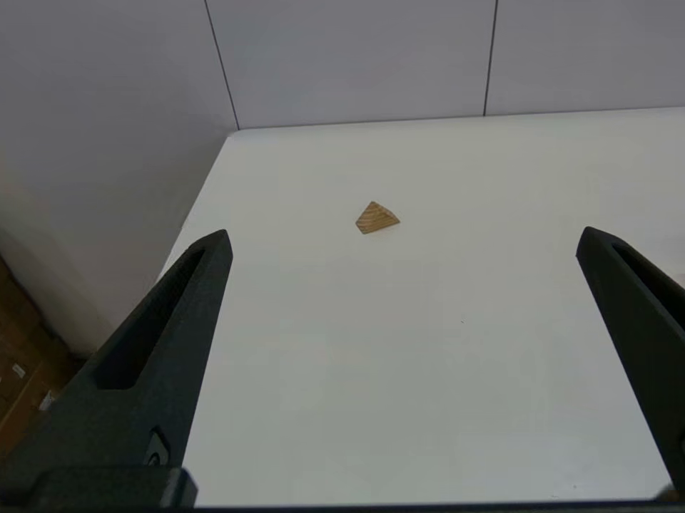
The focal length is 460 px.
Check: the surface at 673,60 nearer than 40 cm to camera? nope
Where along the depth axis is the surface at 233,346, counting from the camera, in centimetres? 42.3 cm
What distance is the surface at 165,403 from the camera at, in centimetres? 8.0 cm
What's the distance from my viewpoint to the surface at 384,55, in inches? 26.4 in
